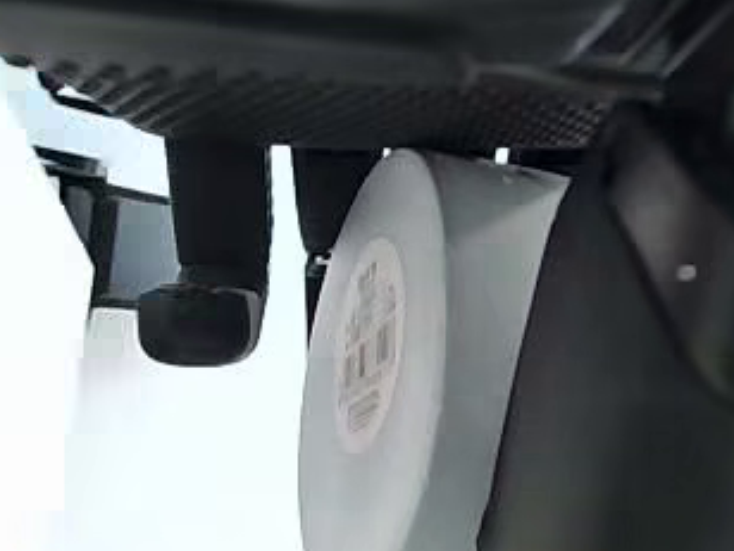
> What's the range from the camera to the spot at pixel column 296, row 129?
9.4 cm
> how far between the spot at pixel column 475, row 294 and the spot at pixel column 442, row 196
1.3 cm
> Length of the straight line joining the spot at pixel column 375, row 110 and the spot at pixel column 394, row 146?
1.3 cm
> distance the spot at pixel column 363, row 113 and the spot at pixel column 296, row 129
1.2 cm
> Checking: how far is the spot at pixel column 475, row 294 from my camera right now?
7.7 cm
> How far off is the spot at pixel column 442, row 196 from whoever took this picture?
8.3 cm
